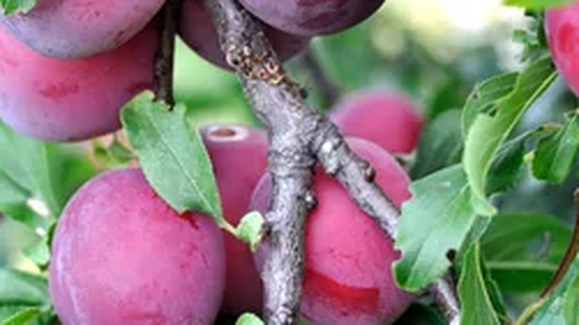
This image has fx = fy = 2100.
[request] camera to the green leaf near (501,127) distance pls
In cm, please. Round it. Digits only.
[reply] 39
